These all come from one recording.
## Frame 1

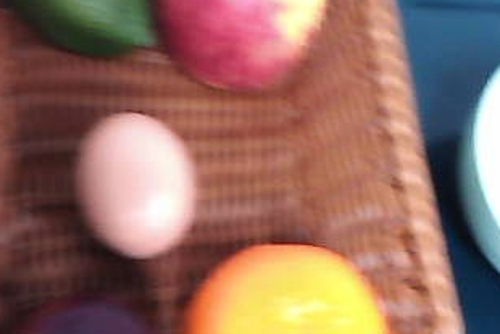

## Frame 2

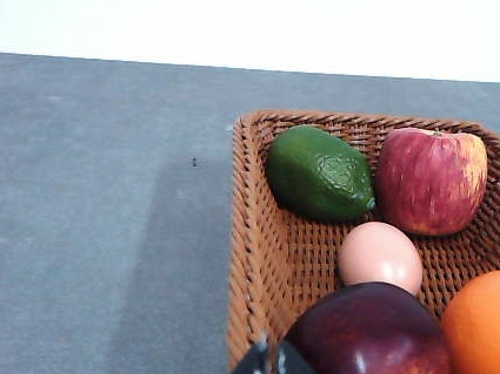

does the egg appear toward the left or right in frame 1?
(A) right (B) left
B

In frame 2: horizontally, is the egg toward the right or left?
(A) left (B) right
B

